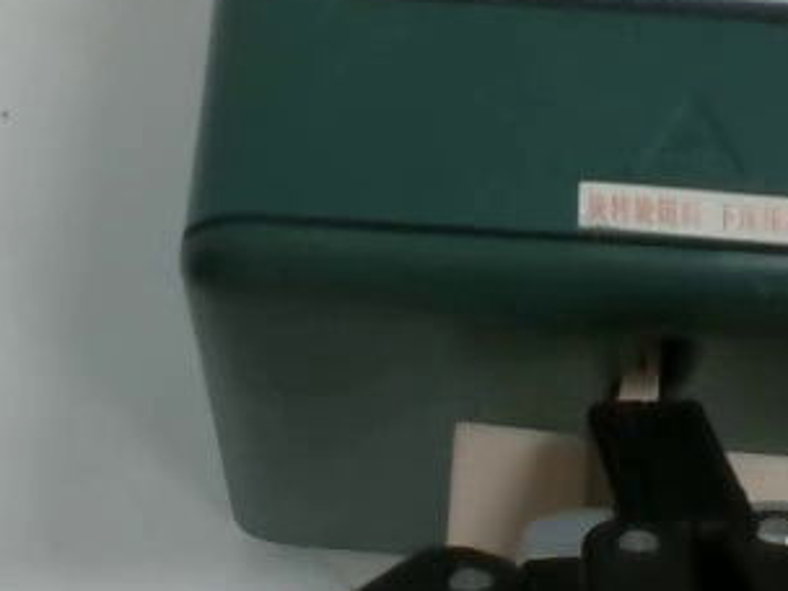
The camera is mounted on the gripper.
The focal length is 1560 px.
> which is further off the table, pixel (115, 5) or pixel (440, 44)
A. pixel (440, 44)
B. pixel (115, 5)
A
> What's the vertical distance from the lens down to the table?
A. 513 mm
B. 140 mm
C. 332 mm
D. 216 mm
C
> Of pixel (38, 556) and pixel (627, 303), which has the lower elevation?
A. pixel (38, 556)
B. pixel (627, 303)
A
